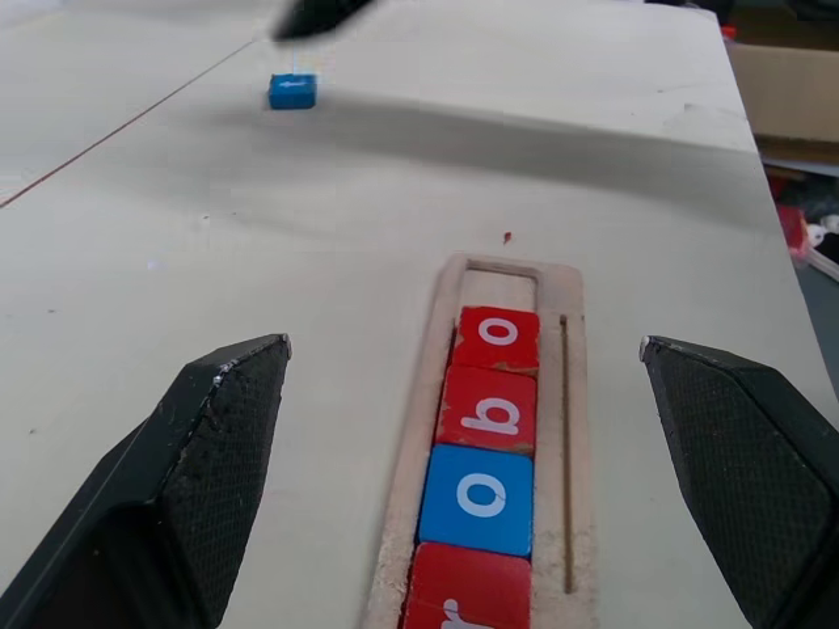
The picture puts the blue tile at a depth of 34.2 cm.
The width across the blue tile works out to 3.2 cm.
